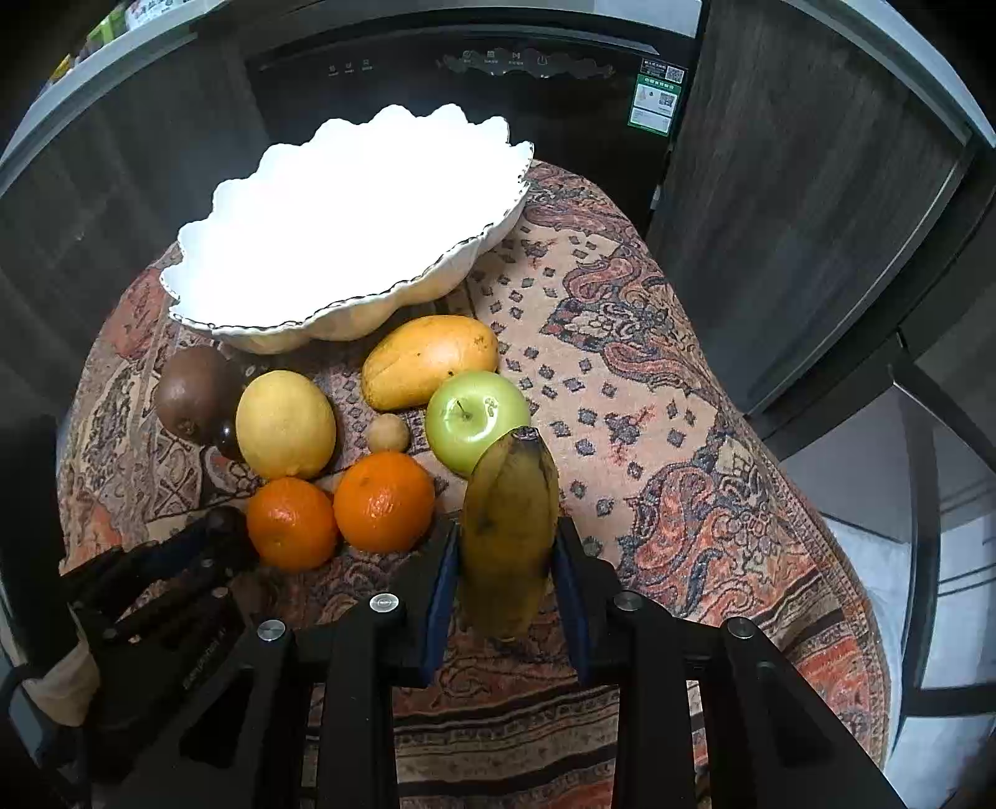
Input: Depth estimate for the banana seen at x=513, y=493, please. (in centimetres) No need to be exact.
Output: 9 cm
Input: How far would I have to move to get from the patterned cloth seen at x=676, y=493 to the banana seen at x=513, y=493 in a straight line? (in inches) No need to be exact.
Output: 5 in
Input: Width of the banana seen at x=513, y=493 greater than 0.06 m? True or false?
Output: false
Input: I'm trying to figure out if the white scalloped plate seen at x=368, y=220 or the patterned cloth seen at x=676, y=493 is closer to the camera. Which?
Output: the patterned cloth
